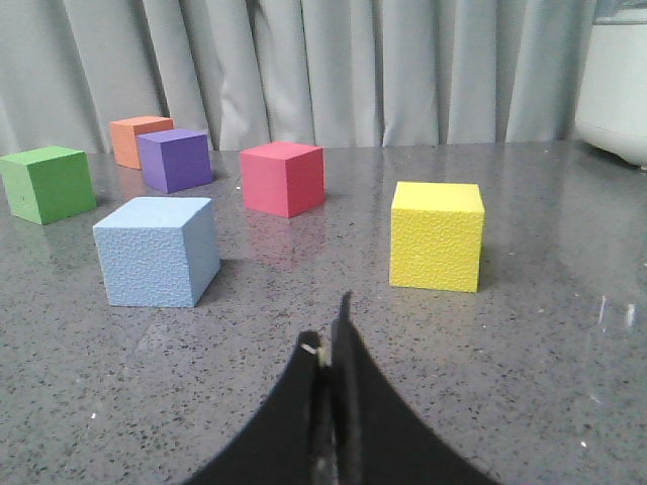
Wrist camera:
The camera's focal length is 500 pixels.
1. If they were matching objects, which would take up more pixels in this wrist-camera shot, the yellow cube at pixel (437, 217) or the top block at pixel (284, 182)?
The yellow cube.
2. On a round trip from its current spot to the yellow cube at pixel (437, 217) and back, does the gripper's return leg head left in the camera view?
Yes.
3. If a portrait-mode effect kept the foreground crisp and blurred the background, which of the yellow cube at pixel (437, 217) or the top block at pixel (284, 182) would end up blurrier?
The top block.
